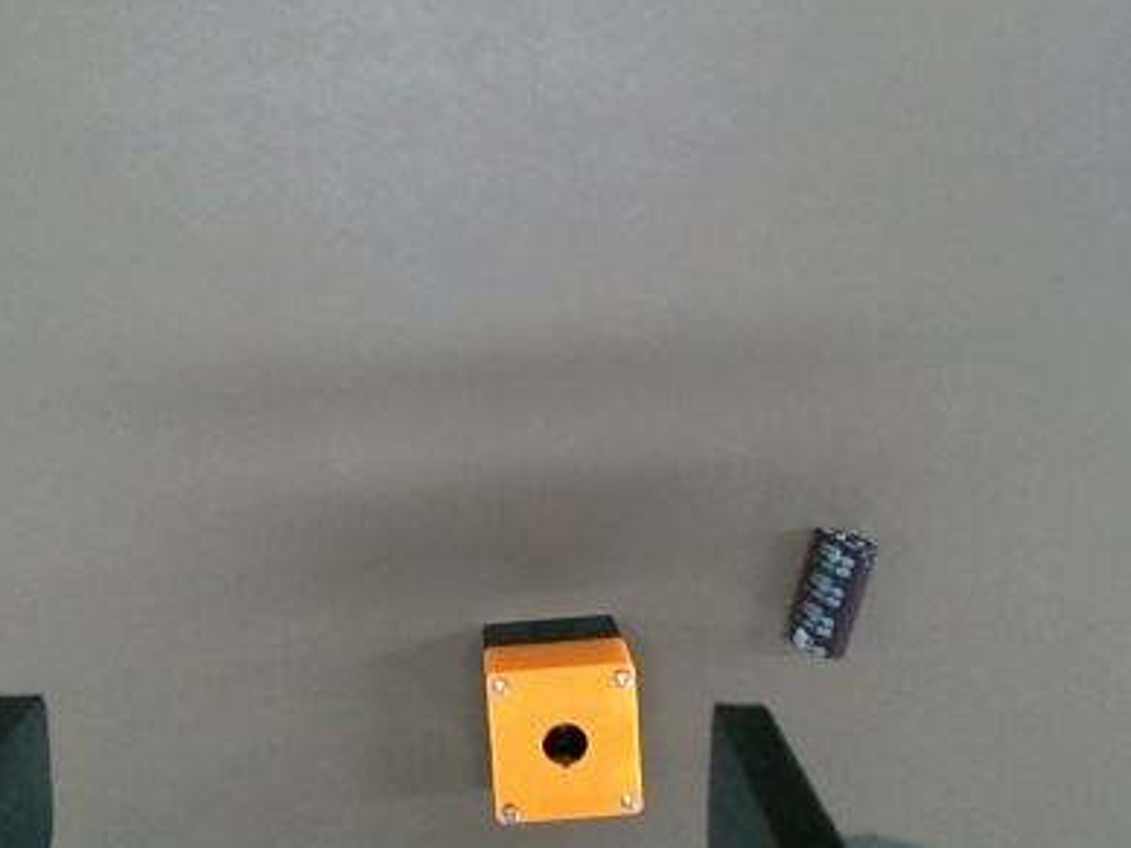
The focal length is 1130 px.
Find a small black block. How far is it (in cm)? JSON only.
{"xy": [832, 593], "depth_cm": 57.5}
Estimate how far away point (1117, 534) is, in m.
0.601
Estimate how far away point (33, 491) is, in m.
0.588
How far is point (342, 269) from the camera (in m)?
0.577
